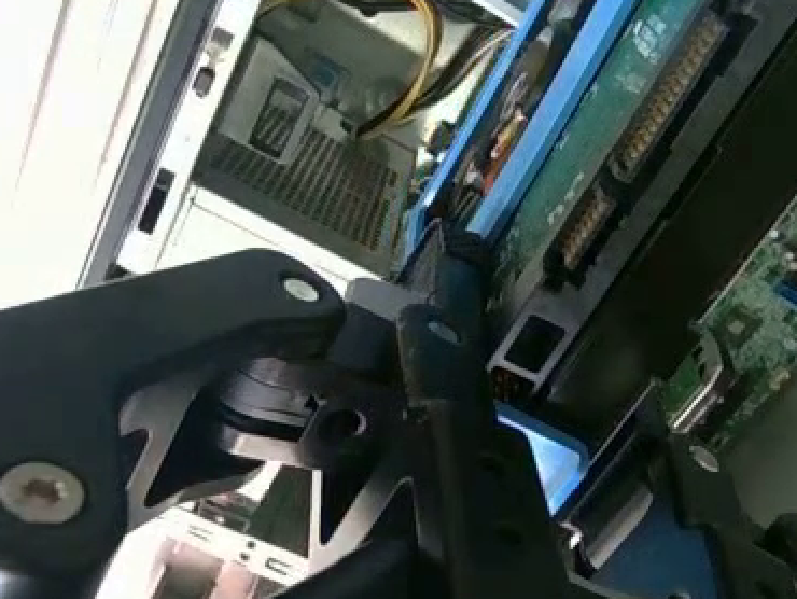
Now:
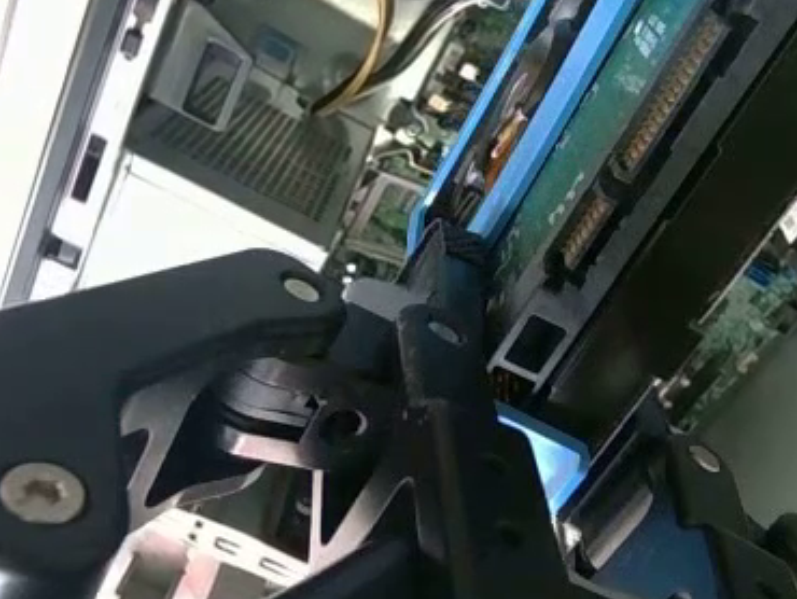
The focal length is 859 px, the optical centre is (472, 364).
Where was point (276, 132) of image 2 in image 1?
[327, 159]
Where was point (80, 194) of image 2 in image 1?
[147, 226]
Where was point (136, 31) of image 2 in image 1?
[209, 69]
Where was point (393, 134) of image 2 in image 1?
[433, 156]
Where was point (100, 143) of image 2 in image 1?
[168, 176]
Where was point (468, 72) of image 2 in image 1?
hidden
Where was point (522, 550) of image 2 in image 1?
on the gripper
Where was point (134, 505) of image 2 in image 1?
on the gripper
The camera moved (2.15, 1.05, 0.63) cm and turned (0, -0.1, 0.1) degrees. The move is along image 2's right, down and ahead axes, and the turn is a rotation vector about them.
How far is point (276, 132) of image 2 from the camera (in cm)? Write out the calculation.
Same point in image 1: (327, 159)
Lens distortion: small
With the camera's turn undone = (327, 159) rotated by (0, 0.1, -0.1) degrees = (328, 159)
Shift in x = 328 - 276 = 52 px
Pixels from centre = 328 - 472 = -144 px
Depth = (focal length · move right - pixels from centre · move ahead) / shift = (859 · 2.15 - (-144) · 0.63) / 52 = (1846.85 - (-90.72)) / 52 = 1937.57 / 52 = 37.3 cm
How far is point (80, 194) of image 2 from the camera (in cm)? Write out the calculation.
Same point in image 1: (147, 226)
Lens distortion: small
With the camera's turn undone = (147, 226) rotated by (0, 0.1, -0.1) degrees = (148, 227)
Shift in x = 148 - 80 = 68 px
Pixels from centre = 148 - 472 = -324 px
Depth = (focal length · move right - pixels from centre · move ahead) / shift = (859 · 2.15 - (-324) · 0.63) / 68 = (1846.85 - (-204.12)) / 68 = 2050.97 / 68 = 30.2 cm
